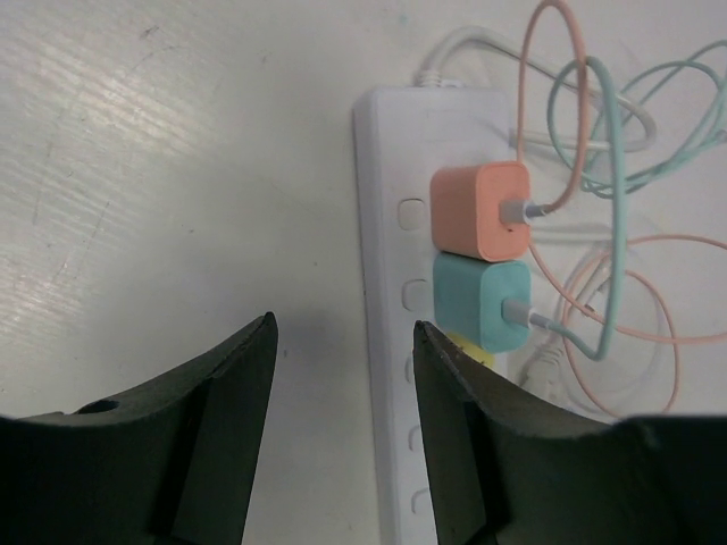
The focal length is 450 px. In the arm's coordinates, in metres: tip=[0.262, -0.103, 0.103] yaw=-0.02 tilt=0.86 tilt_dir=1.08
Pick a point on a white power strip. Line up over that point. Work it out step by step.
White power strip: pixel (415, 131)
Spot straight below the gripper: (269, 286)
Error right in the picture ≈ 0.063 m
Error up in the picture ≈ 0.077 m
Picture right, in the arm's axes = (cos(yaw), sin(yaw)) = (cos(-0.02), sin(-0.02)) = (1.000, -0.020)
Picture up, in the arm's axes = (-sin(yaw), cos(yaw)) = (0.020, 1.000)
Move = error right × picture right + error up × picture up = 0.063 × (1.000, -0.020) + 0.077 × (0.020, 1.000) = (0.065, 0.076) m
Goal = tip + move = (0.262, -0.103) + (0.065, 0.076) = (0.327, -0.027) m
Length of the move = √(0.065² + 0.076²) = 0.100 m
Lined up before moving (within 0.02 m)? 0.100 ≥ 0.02, so no
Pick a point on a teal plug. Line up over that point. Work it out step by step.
Teal plug: pixel (473, 288)
Spot straight below the gripper: (269, 286)
Error right in the picture ≈ 0.073 m
Error up in the picture ≈ 0.004 m
Picture right, in the arm's axes = (cos(yaw), sin(yaw)) = (cos(-0.02), sin(-0.02)) = (1.000, -0.020)
Picture up, in the arm's axes = (-sin(yaw), cos(yaw)) = (0.020, 1.000)
Move = error right × picture right + error up × picture up = 0.073 × (1.000, -0.020) + 0.004 × (0.020, 1.000) = (0.073, 0.003) m
Goal = tip + move = (0.262, -0.103) + (0.073, 0.003) = (0.335, -0.100) m
Length of the move = √(0.073² + 0.003²) = 0.073 m
Lined up before moving (within 0.02 m)? 0.073 ≥ 0.02, so no
